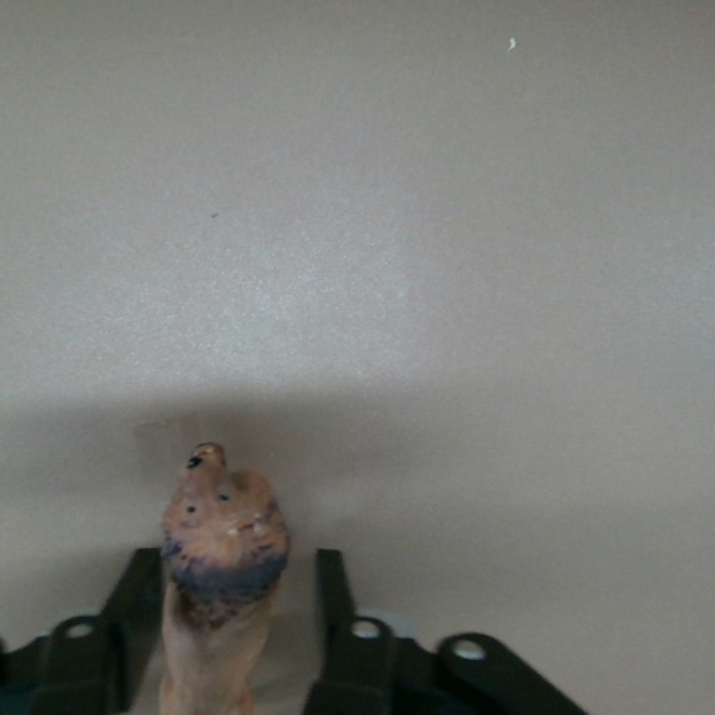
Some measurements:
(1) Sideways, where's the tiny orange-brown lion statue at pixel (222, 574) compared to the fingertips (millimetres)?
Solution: left: 2
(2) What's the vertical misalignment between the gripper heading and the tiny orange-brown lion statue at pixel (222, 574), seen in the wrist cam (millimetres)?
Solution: up: 13
